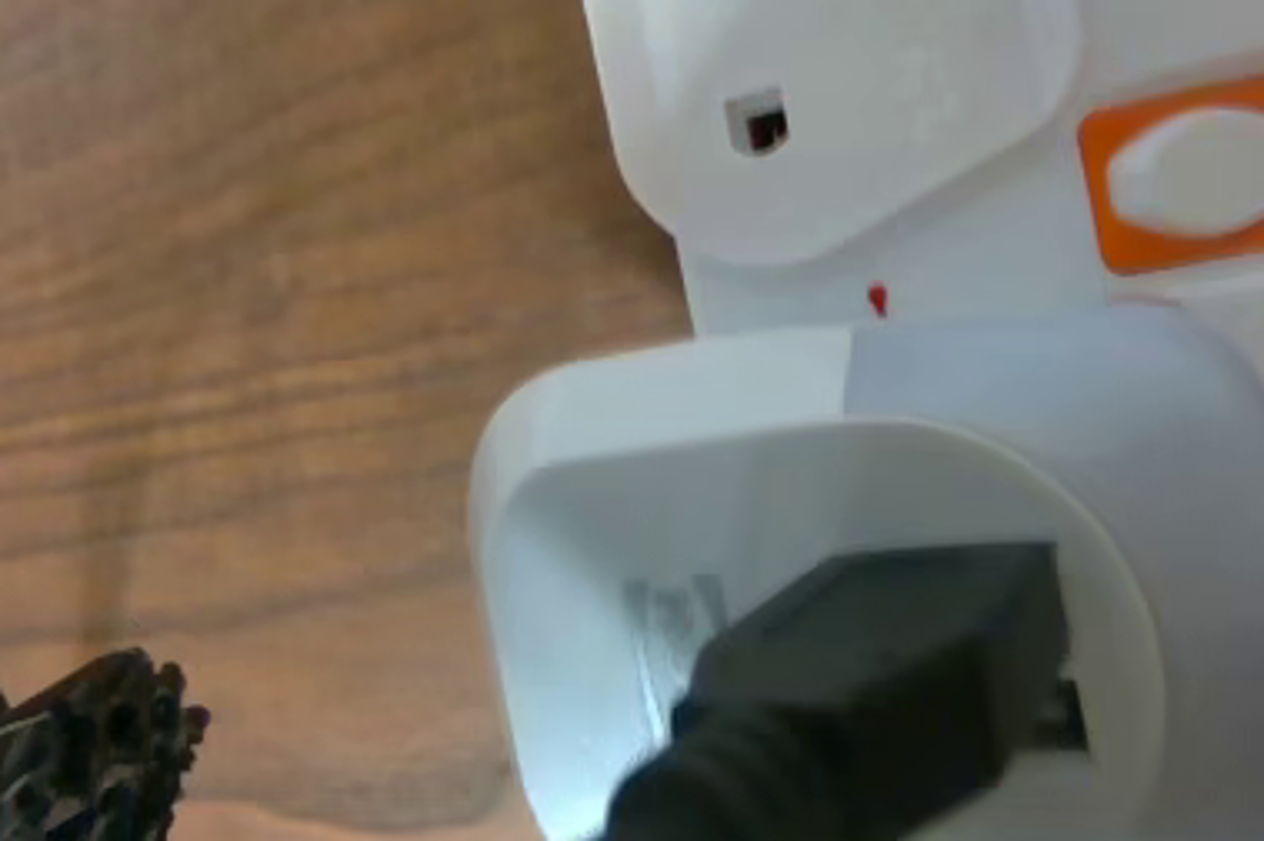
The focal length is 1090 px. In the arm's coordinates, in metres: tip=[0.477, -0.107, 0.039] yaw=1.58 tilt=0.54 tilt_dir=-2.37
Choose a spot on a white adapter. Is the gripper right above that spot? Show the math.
White adapter: pixel (615, 505)
Spot straight below the gripper: (671, 713)
Offset right in the picture ~ -0.002 m
Offset up in the picture ~ 0.020 m
Picture right, in the arm's axes = (cos(yaw), sin(yaw)) = (cos(1.58), sin(1.58)) = (-0.009, 1.000)
Picture up, in the arm's axes = (-sin(yaw), cos(yaw)) = (-1.000, -0.009)
Move = offset right * picture right + offset up * picture up = -0.002 * (-0.009, 1.000) + 0.020 * (-1.000, -0.009) = (-0.020, -0.002) m
Target = tip + move = (0.477, -0.107) + (-0.020, -0.002) = (0.457, -0.109) m
Distance to move = sqrt((-0.020)**2 + (-0.002)**2) = 0.02010 m
Lined up (within 0.02 m)? 0.02010 >= 0.02, so no
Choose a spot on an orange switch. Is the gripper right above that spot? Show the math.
Orange switch: pixel (1212, 171)
Spot straight below the gripper: (671, 713)
Offset right in the picture ~ 0.042 m
Offset up in the picture ~ 0.049 m
Picture right, in the arm's axes = (cos(yaw), sin(yaw)) = (cos(1.58), sin(1.58)) = (-0.009, 1.000)
Picture up, in the arm's axes = (-sin(yaw), cos(yaw)) = (-1.000, -0.009)
Move = offset right * picture right + offset up * picture up = 0.042 * (-0.009, 1.000) + 0.049 * (-1.000, -0.009) = (-0.049, 0.042) m
Target = tip + move = (0.477, -0.107) + (-0.049, 0.042) = (0.428, -0.065) m
Distance to move = sqrt((-0.049)**2 + 0.042**2) = 0.065 m
Lined up (within 0.02 m)? 0.065 >= 0.02, so no
